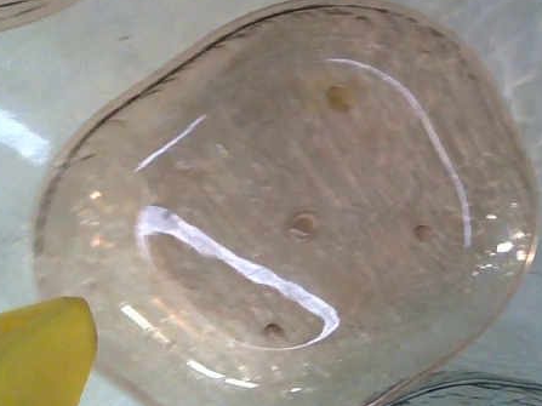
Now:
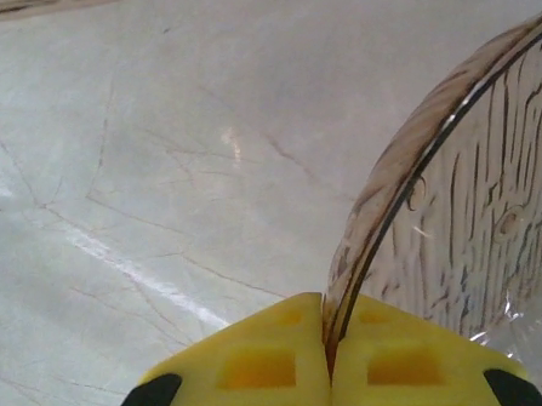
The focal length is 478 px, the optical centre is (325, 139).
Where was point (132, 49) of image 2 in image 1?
[77, 70]
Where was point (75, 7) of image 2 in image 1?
[0, 28]
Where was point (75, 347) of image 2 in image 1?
hidden
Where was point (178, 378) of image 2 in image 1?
on the gripper
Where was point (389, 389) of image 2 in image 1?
on the gripper
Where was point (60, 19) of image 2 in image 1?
out of view
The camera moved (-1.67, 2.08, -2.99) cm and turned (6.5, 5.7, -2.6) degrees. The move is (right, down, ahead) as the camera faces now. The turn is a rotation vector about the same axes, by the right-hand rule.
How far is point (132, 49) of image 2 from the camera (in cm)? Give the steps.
Same point in image 1: (77, 70)
Lens distortion: small
With the camera's turn undone = (77, 70) rotated by (-6.5, -5.7, 2.6) degrees = (19, 110)
Parallax in x = 19 - 132 = -113 px
Pixels from centre = 19 - 325 = -306 px
Depth = (focal length × move right - pixels from centre × move ahead) / parallax = (478 × (-1.67) - (-306) × (-2.99)) / (-113) = (-798.26 - 914.94) / (-113) = -1713.2 / (-113) = 15.2 cm
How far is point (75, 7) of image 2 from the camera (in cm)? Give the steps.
Same point in image 1: (0, 28)
Lens distortion: small
With the camera's turn undone = (0, 28) rotated by (-6.5, -5.7, 2.6) degrees = (-62, 61)
Parallax in x = -62 - 75 = -137 px
Pixels from centre = -62 - 325 = -387 px
Depth = (focal length × move right - pixels from centre × move ahead) / parallax = (478 × (-1.67) - (-387) × (-2.99)) / (-137) = (-798.26 - 1157.13) / (-137) = -1955.39 / (-137) = 14.3 cm
